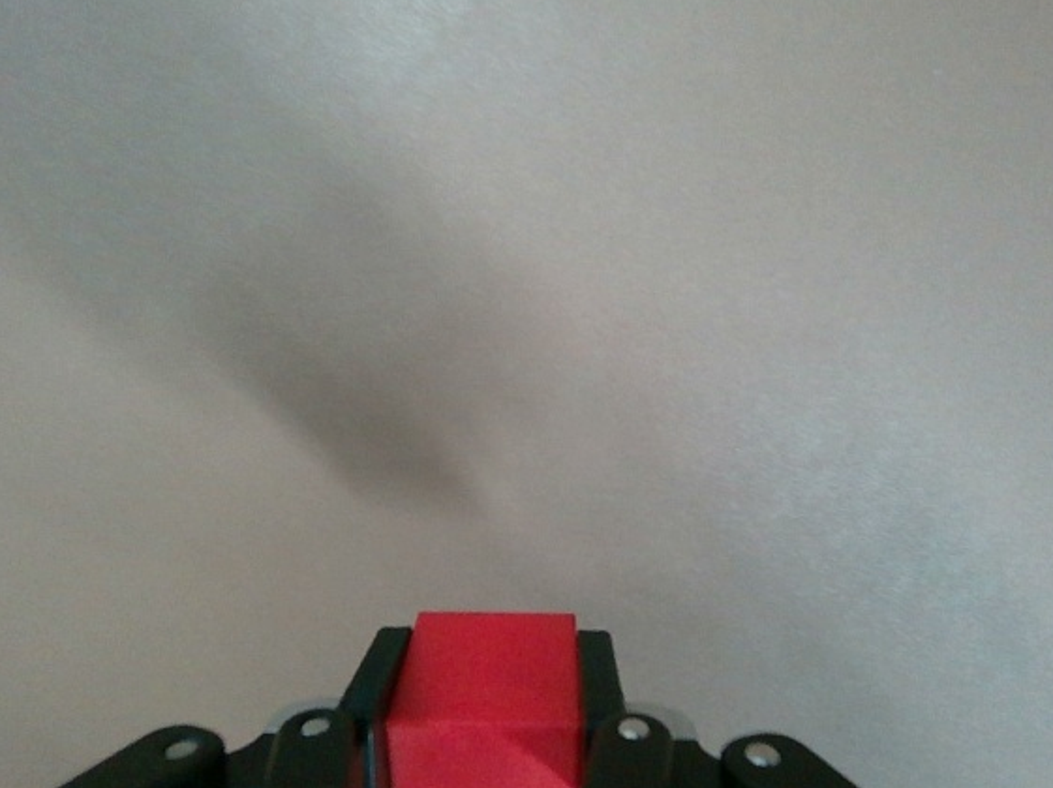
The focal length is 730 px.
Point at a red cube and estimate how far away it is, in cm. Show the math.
Position in the image: (485, 721)
Endpoints: (389, 739), (582, 739)
Size in the image = 582 - 389 = 193 px
Real size ≈ 3.3 cm
Distance = focal length * real size / size in the image = 730 * 3.3 / 193 = 12.5 cm
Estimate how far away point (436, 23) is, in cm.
20.7
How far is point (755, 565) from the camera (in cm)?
24.3
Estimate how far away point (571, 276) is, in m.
0.222
